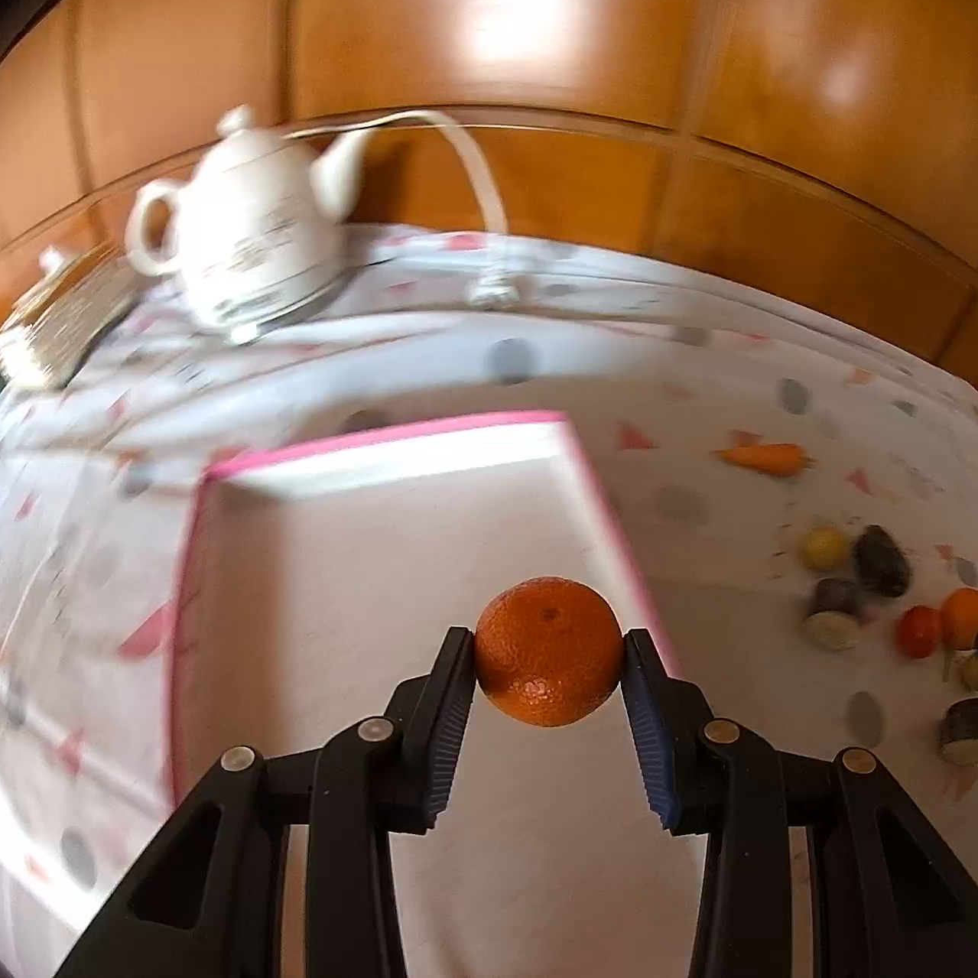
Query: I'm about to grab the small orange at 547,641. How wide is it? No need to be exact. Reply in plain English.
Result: The small orange at 547,641 has a width of 3 centimetres.
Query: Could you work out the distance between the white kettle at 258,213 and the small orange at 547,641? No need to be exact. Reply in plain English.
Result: The straight-line distance between the white kettle at 258,213 and the small orange at 547,641 is 35 centimetres.
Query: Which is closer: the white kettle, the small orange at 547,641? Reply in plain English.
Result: Comparing how far the white kettle and the small orange at 547,641 are from the camera, the nearer is the small orange.
